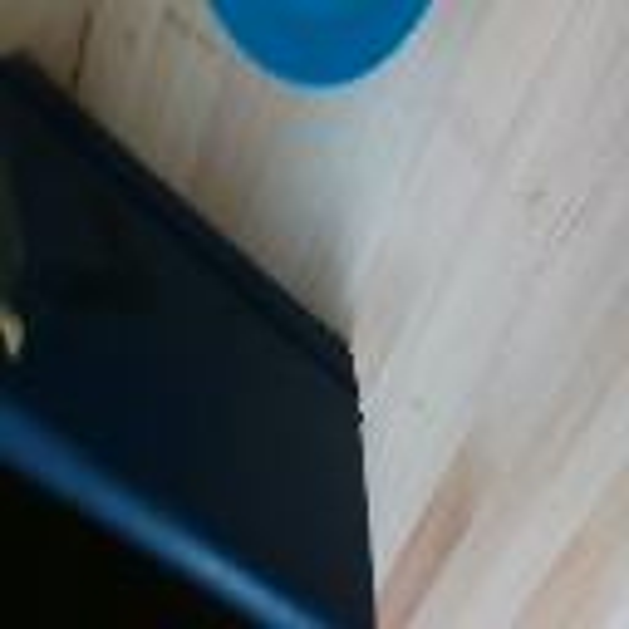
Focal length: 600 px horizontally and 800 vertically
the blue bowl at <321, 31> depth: 308mm
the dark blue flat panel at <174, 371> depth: 233mm
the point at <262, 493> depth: 228mm
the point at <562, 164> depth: 324mm
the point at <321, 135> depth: 321mm
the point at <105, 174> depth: 284mm
